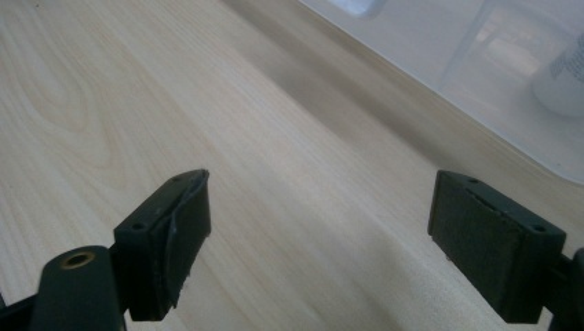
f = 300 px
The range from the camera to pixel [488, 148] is 14.6 cm.
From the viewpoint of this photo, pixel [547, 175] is 13.9 cm away.
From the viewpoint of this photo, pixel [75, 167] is 15.2 cm away.
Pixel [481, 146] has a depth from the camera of 14.6 cm.
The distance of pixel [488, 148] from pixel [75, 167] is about 20.8 cm.
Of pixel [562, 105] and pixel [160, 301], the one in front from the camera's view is pixel [160, 301].
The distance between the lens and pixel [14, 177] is 15.1 cm.
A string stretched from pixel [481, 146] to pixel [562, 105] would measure 5.1 cm.
